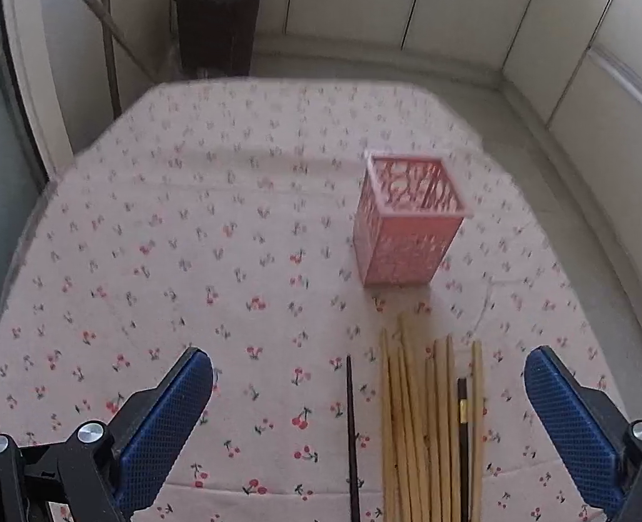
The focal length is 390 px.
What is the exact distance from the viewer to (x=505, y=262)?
0.398 meters

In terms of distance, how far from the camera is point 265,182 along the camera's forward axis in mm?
429

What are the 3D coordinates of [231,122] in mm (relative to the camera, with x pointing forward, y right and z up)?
(486, -124, 183)

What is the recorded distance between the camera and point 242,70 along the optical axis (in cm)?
101.9

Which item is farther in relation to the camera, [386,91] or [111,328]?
[386,91]

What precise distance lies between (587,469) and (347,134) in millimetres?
484

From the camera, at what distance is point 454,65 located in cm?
122.7

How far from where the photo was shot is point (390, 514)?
234mm

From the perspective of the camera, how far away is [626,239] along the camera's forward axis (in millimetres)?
700

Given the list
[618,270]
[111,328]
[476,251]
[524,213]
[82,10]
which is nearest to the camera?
[111,328]

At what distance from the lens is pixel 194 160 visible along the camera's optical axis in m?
0.436

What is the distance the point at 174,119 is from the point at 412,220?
1.235 ft

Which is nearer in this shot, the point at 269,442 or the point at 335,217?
the point at 269,442

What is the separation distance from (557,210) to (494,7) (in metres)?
0.753

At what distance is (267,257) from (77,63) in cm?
61.3

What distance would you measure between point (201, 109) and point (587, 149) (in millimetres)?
940

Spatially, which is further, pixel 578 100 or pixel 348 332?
pixel 578 100

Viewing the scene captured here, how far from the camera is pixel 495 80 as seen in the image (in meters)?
1.258

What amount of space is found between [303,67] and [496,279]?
1.043 meters

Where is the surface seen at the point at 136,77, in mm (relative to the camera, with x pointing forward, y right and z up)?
(880, -518, 486)

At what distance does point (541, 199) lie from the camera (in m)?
0.911

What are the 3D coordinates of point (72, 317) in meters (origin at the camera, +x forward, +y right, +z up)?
(0.300, -0.232, -0.053)

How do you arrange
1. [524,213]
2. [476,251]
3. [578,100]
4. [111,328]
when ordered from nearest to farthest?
[111,328], [476,251], [524,213], [578,100]
